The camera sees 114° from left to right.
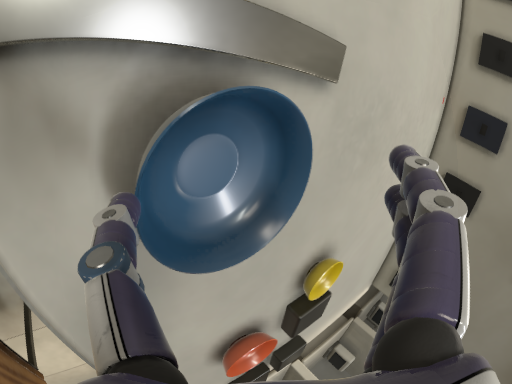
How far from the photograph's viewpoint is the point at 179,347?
38.1 cm

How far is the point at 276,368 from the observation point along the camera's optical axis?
748mm

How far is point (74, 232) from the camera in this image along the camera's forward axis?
0.19 meters

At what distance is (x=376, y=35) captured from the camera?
0.31 meters

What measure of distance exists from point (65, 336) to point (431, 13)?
874 millimetres

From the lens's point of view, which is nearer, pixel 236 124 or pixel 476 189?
pixel 236 124

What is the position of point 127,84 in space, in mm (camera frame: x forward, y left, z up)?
(165, 96, 80)

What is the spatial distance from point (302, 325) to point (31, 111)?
2.137 ft

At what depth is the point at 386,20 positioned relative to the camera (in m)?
0.30

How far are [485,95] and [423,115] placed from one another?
0.29 meters

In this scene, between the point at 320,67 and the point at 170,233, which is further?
the point at 320,67

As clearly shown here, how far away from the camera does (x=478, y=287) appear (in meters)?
0.70

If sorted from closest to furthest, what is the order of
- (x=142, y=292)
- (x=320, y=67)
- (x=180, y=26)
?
(x=142, y=292), (x=180, y=26), (x=320, y=67)

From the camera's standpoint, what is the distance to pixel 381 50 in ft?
1.09

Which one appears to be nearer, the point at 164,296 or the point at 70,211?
the point at 70,211

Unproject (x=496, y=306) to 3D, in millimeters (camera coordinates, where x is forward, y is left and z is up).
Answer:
(630, -954, -454)

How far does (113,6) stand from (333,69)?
0.23 metres

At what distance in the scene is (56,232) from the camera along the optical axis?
0.18m

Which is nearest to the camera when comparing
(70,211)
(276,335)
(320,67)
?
(70,211)

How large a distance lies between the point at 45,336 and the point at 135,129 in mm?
1793

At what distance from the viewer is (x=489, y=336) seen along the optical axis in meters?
0.65

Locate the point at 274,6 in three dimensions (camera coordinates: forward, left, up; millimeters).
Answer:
(201, -18, 176)

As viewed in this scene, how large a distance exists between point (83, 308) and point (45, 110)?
215mm
